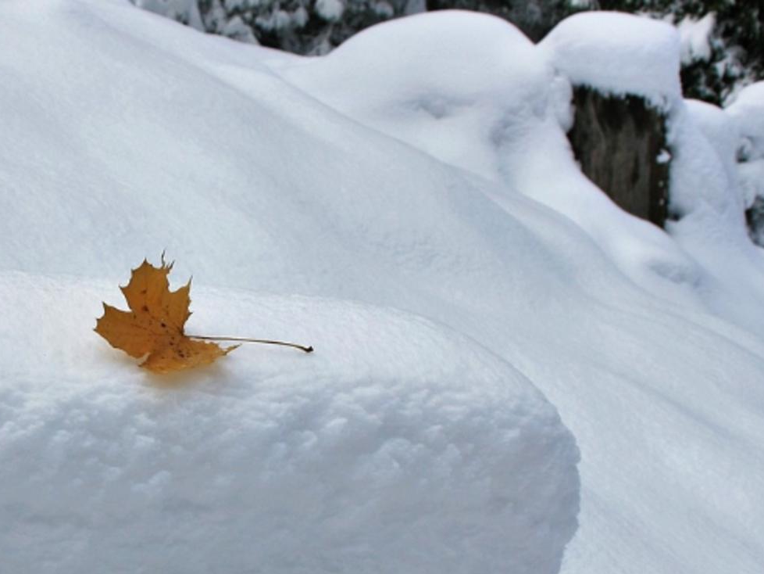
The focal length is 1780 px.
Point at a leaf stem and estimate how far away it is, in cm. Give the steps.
Position in the image: (249, 340)
Edge pixels: (183, 335), (312, 347)
Apparent span = √((312 − 183)² + (347 − 335)²) = 130 px
Real span ≈ 9.8 cm
Distance from the camera = focal length × real span / apparent span = 1780 × 9.8 / 130 = 134.2 cm
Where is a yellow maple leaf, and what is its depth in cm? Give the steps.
Position in the image: (156, 324)
Edge pixels: (122, 288), (203, 365)
Apparent span = √((203 − 122)² + (365 − 288)²) = 112 px
Real span ≈ 8.2 cm
Distance from the camera = focal length × real span / apparent span = 1780 × 8.2 / 112 = 130.3 cm
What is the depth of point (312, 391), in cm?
133.4
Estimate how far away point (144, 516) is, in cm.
130.2
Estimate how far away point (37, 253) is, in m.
1.932
